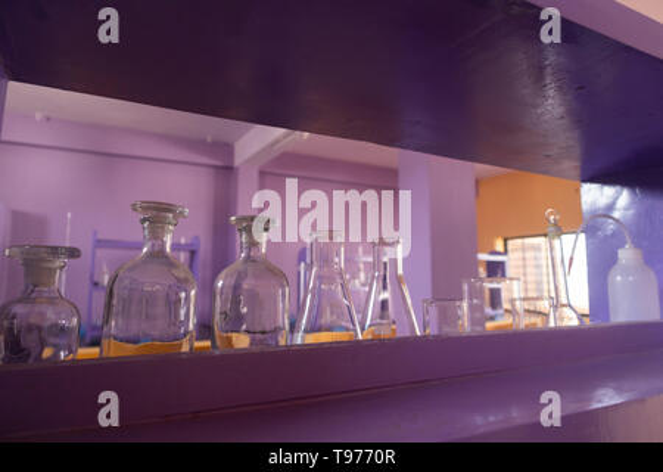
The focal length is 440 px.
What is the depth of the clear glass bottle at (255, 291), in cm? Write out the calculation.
Endpoints: (250, 215), (250, 347)
Physical span ≈ 15.3 cm
Apparent span = 347 - 215 = 132 px
Depth = focal length · physical span / apparent span = 440 · 15.3 / 132 = 51.0 cm
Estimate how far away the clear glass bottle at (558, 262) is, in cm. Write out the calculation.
Endpoints: (548, 208), (578, 325)
Physical span ≈ 22.4 cm
Apparent span = √((578 - 548)² + (325 - 208)²) = 121 px
Depth = focal length · physical span / apparent span = 440 · 22.4 / 121 = 81.5 cm
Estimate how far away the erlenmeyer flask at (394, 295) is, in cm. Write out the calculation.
Endpoints: (383, 239), (391, 337)
Physical span ≈ 14.6 cm
Apparent span = √((391 - 383)² + (337 - 239)²) = 98 px
Depth = focal length · physical span / apparent span = 440 · 14.6 / 98 = 65.6 cm
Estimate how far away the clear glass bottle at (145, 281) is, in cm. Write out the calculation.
Endpoints: (154, 200), (147, 354)
Physical span ≈ 15.3 cm
Apparent span = √((154 - 147)² + (354 - 200)²) = 154 px
Depth = focal length · physical span / apparent span = 440 · 15.3 / 154 = 43.7 cm
